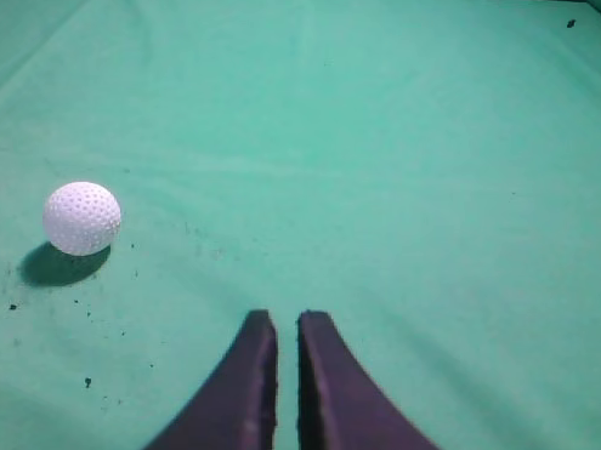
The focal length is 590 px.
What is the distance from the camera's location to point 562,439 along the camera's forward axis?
0.844 feet

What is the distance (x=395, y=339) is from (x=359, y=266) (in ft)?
0.160

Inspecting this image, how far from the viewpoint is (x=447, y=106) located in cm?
45.7

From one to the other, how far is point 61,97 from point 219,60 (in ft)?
0.441

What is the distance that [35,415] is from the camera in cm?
25.3

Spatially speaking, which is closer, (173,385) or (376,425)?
(376,425)

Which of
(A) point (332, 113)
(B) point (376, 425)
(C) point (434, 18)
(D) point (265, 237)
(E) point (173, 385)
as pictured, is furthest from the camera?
(C) point (434, 18)

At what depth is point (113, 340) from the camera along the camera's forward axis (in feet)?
0.922

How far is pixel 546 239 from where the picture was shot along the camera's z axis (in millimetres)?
347

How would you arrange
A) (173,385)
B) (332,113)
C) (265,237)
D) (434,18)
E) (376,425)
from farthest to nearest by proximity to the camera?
(434,18) > (332,113) > (265,237) > (173,385) > (376,425)

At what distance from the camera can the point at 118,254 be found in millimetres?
324

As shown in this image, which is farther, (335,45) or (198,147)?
(335,45)

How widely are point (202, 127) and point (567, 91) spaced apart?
290 mm

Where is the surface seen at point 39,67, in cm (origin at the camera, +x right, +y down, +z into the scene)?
(-21.7, -13.1, 48.7)

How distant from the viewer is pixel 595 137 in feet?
1.398

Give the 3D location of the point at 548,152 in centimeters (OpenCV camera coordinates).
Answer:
(17.0, -5.0, 41.3)

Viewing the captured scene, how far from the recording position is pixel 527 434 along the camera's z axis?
258 millimetres

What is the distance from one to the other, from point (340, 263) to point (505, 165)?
15.0 centimetres

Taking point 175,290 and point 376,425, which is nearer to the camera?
point 376,425

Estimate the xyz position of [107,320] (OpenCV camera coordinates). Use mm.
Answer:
(-93, 46, 289)

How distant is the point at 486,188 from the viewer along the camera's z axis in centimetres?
38.1

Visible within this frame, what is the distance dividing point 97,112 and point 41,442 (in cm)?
25.9

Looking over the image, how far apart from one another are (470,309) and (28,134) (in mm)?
312
